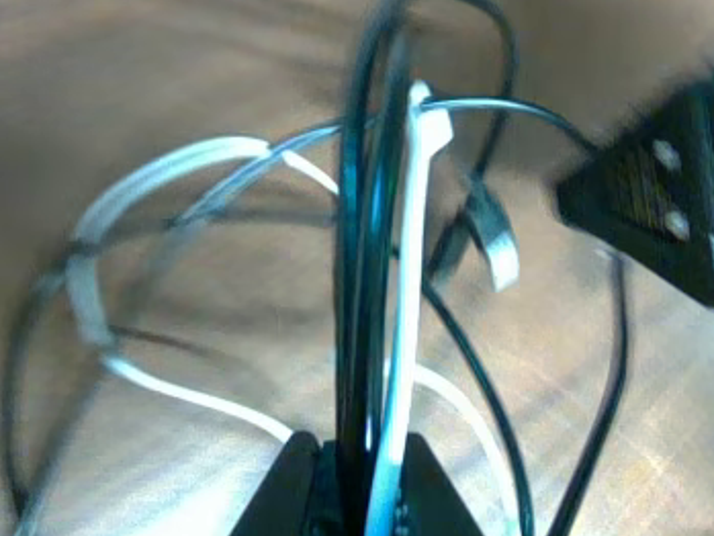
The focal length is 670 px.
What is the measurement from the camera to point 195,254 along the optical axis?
26.2cm

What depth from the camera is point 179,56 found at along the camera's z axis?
27.8 centimetres

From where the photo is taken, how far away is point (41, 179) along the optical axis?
9.84 inches

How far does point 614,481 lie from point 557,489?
0.029 meters

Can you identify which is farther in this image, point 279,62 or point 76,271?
point 279,62

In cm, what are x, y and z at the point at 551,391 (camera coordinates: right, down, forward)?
(8.6, 5.5, 29.7)

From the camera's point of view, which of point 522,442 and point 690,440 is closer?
point 522,442

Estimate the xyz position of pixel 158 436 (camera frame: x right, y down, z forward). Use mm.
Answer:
(-72, 61, 244)

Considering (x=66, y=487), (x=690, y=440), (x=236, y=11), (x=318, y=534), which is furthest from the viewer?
(x=690, y=440)

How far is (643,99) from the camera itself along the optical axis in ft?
1.158

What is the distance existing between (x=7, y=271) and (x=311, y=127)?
0.435 ft

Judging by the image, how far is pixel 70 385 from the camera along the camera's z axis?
0.239 metres

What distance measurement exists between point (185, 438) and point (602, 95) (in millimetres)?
265

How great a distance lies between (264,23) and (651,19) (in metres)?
0.225

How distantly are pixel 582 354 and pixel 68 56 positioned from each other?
10.09 inches

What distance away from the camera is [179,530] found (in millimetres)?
240

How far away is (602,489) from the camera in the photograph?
0.294 m

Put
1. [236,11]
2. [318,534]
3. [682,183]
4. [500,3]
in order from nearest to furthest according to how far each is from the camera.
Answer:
1. [318,534]
2. [682,183]
3. [236,11]
4. [500,3]

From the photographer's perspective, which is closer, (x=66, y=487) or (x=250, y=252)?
(x=66, y=487)

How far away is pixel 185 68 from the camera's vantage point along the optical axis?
27.7 cm

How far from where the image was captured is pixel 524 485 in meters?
0.284

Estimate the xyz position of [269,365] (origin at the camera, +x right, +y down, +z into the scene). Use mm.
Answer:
(-34, 38, 262)

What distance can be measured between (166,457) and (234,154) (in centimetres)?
12.1
